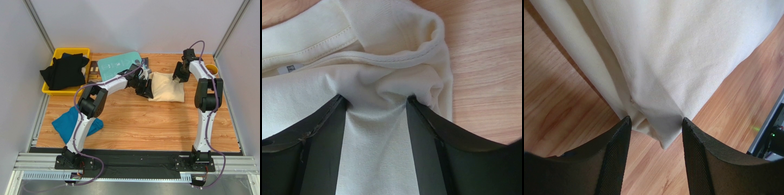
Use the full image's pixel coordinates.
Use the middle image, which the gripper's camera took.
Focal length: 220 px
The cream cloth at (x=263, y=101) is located 79 millimetres from the end effector's fingertips.
